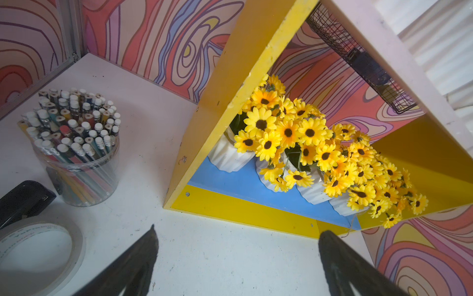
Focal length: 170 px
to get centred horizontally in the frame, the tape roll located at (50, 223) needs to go right.
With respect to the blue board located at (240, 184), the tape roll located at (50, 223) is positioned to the left in the frame.
